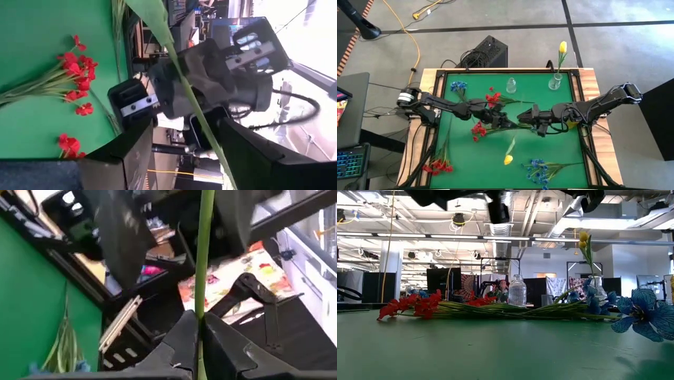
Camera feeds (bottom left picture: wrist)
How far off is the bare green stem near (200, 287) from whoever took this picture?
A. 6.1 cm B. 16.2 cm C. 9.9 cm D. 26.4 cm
C.
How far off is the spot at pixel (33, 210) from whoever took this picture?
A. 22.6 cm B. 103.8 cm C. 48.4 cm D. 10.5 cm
C.
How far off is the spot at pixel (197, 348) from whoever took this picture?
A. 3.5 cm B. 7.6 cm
B.
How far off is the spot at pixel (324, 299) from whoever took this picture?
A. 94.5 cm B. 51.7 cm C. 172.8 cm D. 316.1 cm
D.
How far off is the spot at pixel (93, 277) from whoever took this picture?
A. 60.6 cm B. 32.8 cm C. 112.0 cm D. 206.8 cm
A.
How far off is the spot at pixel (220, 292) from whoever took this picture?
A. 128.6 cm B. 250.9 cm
B.
